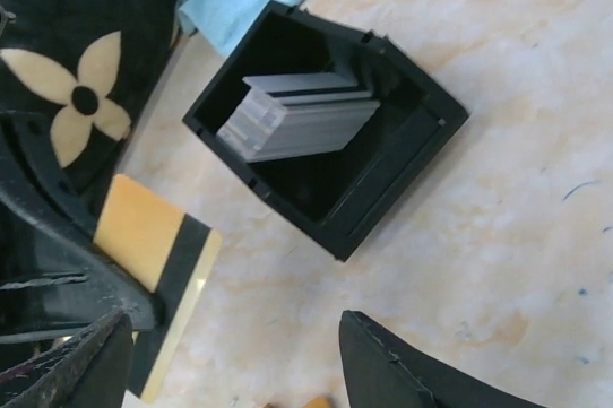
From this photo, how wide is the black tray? 0.122 metres
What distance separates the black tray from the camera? 0.306 metres
